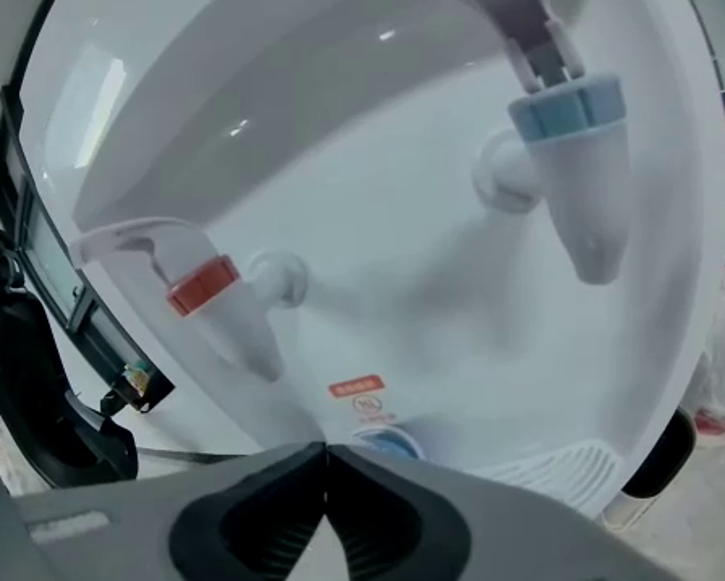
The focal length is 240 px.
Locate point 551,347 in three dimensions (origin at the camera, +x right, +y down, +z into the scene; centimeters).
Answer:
(8.9, 2.3, 10.1)

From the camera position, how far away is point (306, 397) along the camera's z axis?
14.2cm

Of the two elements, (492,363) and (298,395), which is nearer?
(492,363)

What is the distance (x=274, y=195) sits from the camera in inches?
3.54

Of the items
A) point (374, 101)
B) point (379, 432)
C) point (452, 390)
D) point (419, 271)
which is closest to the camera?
point (374, 101)

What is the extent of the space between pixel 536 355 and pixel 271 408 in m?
0.154

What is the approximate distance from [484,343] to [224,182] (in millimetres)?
133

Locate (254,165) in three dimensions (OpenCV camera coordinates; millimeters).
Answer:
(-40, -49, 85)

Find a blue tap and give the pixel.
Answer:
(573,159)

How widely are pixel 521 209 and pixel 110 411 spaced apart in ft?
7.178

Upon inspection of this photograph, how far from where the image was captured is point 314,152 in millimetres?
83

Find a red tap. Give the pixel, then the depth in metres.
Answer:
[212, 292], 0.067 metres

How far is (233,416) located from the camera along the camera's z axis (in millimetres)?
131

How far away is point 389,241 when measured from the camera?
0.094m

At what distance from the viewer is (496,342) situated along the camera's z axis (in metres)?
0.106

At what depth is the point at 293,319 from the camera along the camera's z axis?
11.8 centimetres

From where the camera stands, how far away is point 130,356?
130.3 cm

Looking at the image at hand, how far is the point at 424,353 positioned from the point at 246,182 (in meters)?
0.109

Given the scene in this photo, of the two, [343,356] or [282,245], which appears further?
[343,356]
